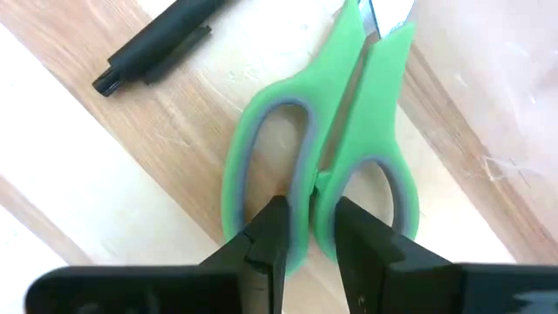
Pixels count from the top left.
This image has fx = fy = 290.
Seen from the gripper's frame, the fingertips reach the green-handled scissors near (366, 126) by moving 2 centimeters to the right, 3 centimeters up and 0 centimeters back.
